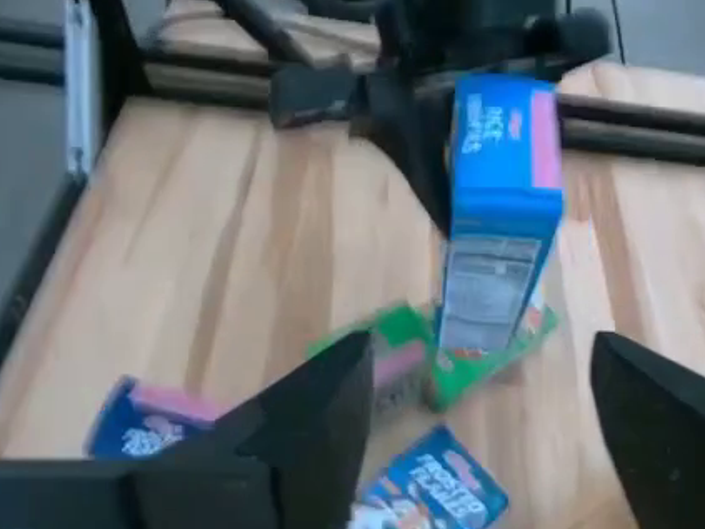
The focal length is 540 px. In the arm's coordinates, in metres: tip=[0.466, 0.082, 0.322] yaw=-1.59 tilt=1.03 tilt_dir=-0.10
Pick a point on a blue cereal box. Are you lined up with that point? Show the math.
Blue cereal box: at (504, 137)
Going straight down, the gripper lands: below the image
Gap right in the image ~ 0.025 m
Gap up in the image ~ 0.121 m
Image right, in the arm's axes = (cos(yaw), sin(yaw)) = (cos(-1.59), sin(-1.59)) = (-0.019, -1.000)
Image up, in the arm's axes = (-sin(yaw), cos(yaw)) = (1.000, -0.019)
Move = gap right * image right + gap up * image up = 0.025 * (-0.019, -1.000) + 0.121 * (1.000, -0.019) = (0.121, -0.027) m
Target = tip + move = (0.466, 0.082) + (0.121, -0.027) = (0.587, 0.055) m
Distance to move = sqrt(0.121**2 + (-0.027)**2) = 0.124 m
Lined up (within 0.02 m)? 0.124 >= 0.02, so no
